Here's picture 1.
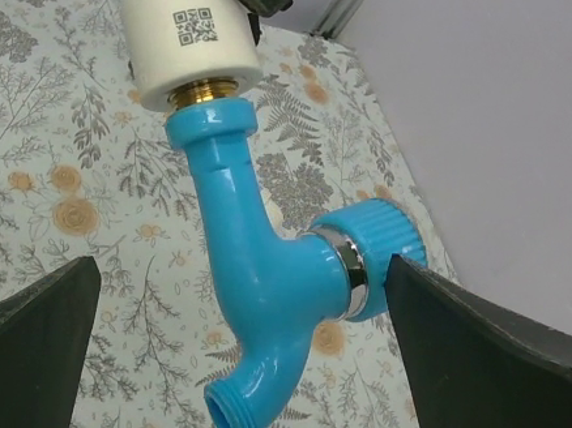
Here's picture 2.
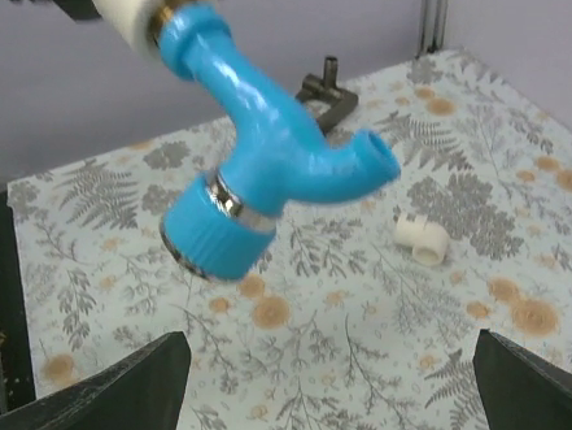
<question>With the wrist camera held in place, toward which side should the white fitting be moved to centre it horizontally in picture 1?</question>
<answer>Right</answer>
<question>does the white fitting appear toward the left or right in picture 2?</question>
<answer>Right</answer>
